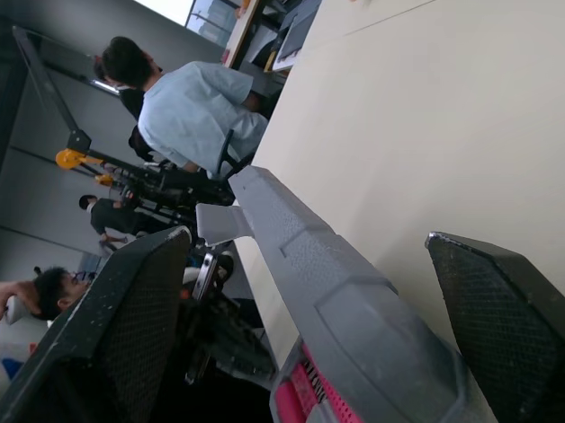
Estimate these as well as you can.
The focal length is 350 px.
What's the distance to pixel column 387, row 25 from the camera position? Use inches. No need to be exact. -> About 15in from the camera.
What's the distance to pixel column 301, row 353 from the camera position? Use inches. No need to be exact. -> About 10in from the camera.
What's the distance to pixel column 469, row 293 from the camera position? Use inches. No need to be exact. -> About 3in from the camera.
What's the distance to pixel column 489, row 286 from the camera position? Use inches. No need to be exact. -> About 3in from the camera.
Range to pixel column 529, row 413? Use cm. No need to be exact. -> Around 6cm.
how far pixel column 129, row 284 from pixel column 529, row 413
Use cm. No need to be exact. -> Approximately 7cm.
